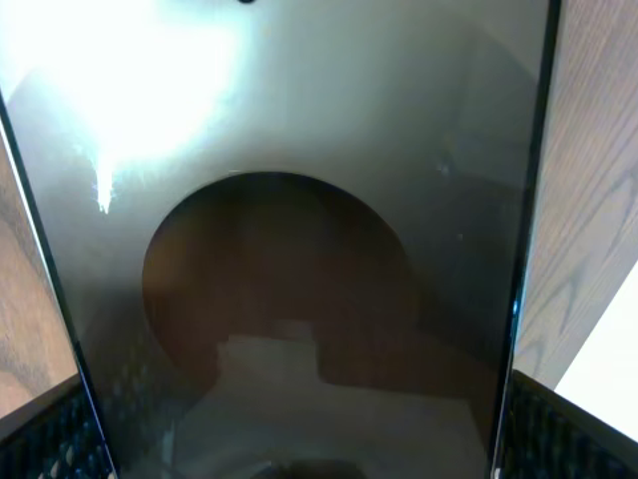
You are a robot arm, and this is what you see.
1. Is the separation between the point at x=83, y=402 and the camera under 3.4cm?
Nope
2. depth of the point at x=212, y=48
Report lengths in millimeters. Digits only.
69
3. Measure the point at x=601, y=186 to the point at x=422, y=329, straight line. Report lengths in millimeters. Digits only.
354
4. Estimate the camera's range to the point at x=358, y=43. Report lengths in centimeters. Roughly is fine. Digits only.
7
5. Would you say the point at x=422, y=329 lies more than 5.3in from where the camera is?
Nope
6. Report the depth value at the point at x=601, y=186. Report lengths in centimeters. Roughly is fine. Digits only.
36
